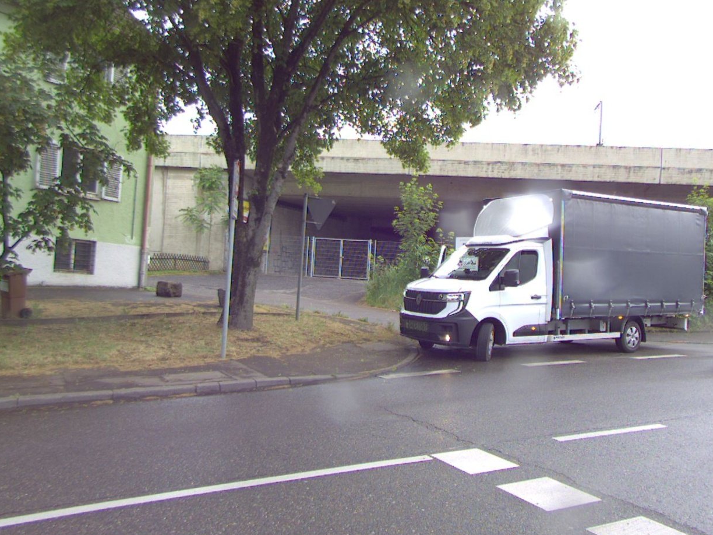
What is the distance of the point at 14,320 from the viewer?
10308mm

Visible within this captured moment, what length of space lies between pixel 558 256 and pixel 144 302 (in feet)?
30.2

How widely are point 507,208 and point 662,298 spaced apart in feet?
14.7

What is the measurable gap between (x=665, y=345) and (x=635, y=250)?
7.63 feet

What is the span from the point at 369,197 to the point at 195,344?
26.2 meters

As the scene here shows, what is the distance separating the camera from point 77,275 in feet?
54.8

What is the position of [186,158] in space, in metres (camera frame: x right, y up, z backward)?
(-9.52, 5.84, -32.14)

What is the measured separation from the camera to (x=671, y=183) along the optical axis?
3023cm

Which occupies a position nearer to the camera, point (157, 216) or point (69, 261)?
point (69, 261)

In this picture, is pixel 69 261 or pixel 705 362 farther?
pixel 69 261

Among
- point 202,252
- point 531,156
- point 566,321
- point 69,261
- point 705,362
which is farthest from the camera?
point 202,252

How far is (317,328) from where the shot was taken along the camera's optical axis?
1183 centimetres

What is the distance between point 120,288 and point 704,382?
14.2 meters

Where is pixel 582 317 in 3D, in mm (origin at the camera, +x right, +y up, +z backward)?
(5011, -1056, -12720)

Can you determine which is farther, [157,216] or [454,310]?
[157,216]

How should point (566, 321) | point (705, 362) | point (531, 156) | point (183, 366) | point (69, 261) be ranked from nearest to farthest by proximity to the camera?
1. point (183, 366)
2. point (705, 362)
3. point (566, 321)
4. point (69, 261)
5. point (531, 156)

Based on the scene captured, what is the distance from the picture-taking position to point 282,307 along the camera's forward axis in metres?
15.0

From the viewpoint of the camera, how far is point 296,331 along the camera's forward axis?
1130 centimetres

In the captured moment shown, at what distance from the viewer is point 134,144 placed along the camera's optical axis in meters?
14.6

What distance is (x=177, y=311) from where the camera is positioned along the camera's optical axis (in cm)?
1223

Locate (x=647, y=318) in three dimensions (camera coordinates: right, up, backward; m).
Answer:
(7.04, -1.19, -13.91)

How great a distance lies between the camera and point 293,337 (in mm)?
10927

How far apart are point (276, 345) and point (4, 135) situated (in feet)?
17.2
